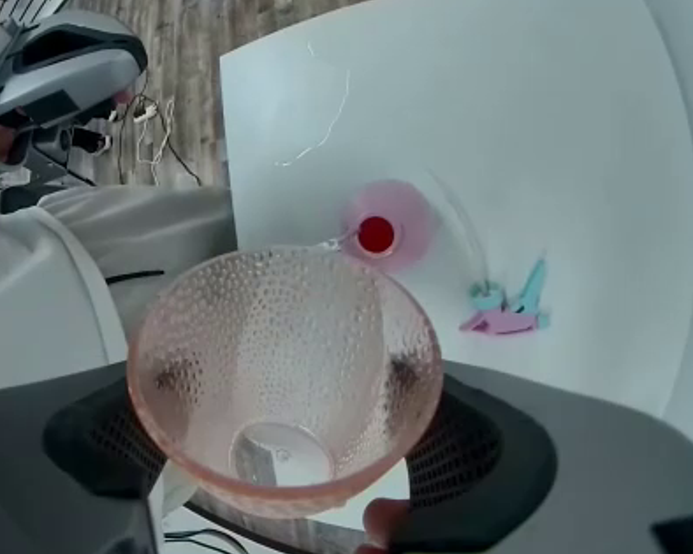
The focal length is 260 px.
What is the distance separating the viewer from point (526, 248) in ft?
0.85

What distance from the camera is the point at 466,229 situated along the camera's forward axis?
0.27m

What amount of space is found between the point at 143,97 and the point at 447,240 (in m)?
1.96

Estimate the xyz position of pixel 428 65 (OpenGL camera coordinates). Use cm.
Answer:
(9.8, 21.7, -23.3)

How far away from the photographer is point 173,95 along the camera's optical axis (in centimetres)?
110.9

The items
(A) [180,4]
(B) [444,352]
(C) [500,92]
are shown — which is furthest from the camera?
(A) [180,4]

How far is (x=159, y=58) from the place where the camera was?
3.490 feet

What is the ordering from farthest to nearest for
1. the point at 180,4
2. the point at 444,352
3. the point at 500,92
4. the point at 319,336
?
1. the point at 180,4
2. the point at 444,352
3. the point at 500,92
4. the point at 319,336

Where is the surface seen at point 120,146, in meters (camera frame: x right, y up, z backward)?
(-1.527, 0.857, -1.269)

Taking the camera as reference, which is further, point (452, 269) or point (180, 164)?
point (180, 164)

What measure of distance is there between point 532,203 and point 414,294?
0.504ft

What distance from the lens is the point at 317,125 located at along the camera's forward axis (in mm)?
273

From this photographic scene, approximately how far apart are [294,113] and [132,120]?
1.81 m

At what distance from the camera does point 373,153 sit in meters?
0.27

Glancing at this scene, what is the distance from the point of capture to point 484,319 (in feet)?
0.91

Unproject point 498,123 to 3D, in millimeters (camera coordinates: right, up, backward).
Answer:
(162, 146, -236)

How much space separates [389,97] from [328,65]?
0.08 meters

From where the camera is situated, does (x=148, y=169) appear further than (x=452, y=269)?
Yes

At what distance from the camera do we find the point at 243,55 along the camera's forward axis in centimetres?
26.2

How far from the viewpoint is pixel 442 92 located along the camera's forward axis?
23.9 cm

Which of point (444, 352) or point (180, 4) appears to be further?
point (180, 4)

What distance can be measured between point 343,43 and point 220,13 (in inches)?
60.36

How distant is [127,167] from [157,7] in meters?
1.23
